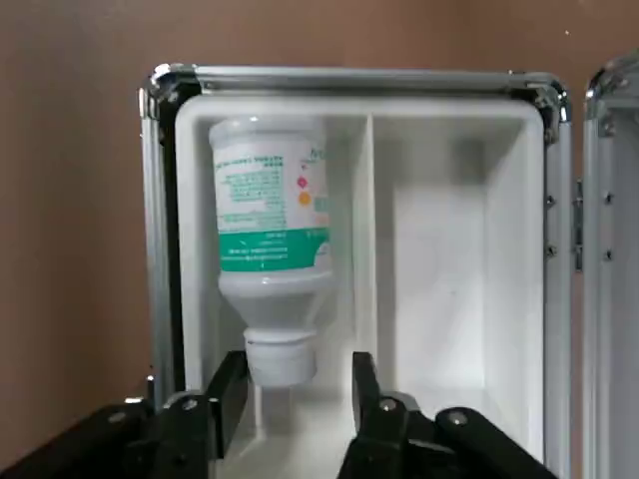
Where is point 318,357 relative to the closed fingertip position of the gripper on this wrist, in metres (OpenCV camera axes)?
(0.007, 0.002, 0.025)

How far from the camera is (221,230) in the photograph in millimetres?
142

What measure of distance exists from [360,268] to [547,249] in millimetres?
77

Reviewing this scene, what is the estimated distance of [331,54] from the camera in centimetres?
25.5

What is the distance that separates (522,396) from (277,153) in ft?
0.481

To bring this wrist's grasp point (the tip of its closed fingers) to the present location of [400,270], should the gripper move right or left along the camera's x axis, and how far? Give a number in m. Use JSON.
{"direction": "right", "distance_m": 0.046}

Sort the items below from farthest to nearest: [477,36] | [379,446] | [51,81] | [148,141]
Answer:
[477,36]
[51,81]
[148,141]
[379,446]

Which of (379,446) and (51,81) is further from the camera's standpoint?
(51,81)

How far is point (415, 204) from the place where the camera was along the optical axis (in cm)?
18.3

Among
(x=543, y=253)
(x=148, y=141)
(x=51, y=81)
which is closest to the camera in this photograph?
(x=148, y=141)

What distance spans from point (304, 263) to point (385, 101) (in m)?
0.068

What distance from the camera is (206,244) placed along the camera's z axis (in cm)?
14.4

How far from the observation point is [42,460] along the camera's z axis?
0.086 m

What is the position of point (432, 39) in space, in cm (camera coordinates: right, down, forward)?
(7.6, -14.0, 26.2)

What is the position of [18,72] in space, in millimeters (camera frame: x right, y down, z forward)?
(-185, -106, 235)

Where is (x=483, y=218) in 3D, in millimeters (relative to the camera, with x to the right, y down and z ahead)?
(78, -13, 186)

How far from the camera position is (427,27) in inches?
10.29

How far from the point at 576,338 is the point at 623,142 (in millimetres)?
78

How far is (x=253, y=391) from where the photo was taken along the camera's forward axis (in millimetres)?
167

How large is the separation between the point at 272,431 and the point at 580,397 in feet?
0.421

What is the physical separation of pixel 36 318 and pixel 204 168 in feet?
0.608

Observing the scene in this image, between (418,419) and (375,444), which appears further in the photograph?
(418,419)

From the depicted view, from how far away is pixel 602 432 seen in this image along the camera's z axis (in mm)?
152

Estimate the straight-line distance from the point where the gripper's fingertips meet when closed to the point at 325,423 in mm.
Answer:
39

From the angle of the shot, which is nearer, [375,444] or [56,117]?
[375,444]

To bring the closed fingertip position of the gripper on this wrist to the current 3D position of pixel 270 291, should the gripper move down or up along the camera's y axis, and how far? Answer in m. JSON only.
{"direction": "up", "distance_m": 0.034}

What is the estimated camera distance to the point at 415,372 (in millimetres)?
188
